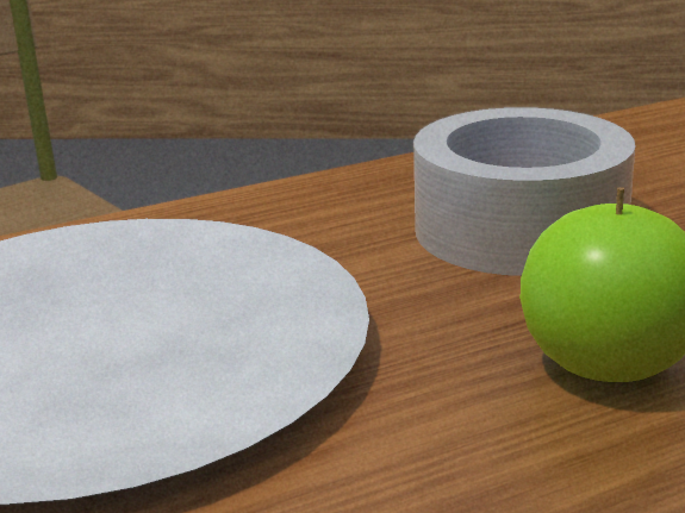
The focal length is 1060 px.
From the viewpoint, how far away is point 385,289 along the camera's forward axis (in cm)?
49.0

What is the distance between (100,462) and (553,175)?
239mm

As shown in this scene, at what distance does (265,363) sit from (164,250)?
0.119m

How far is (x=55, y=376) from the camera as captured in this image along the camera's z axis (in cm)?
42.6

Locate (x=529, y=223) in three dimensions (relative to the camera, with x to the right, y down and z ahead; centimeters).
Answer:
(8.6, -1.5, 48.4)

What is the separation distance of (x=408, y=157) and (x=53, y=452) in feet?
1.106

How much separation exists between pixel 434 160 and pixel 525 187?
50 millimetres

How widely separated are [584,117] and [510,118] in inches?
1.51

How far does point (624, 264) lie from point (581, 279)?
1.6 centimetres

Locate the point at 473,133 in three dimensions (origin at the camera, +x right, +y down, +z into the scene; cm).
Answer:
(6.9, -6.4, 55.6)

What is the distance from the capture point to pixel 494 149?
1.854 ft

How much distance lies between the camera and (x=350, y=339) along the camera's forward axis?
1.382 feet

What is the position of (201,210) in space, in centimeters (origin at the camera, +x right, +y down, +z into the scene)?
(-7.7, -2.6, 58.7)

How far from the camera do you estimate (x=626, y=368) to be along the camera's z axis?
0.384 metres

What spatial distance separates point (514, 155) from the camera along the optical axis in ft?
1.861

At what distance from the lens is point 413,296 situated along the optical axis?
0.482 metres

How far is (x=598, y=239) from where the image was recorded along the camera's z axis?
38.2 centimetres

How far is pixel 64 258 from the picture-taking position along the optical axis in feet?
1.681
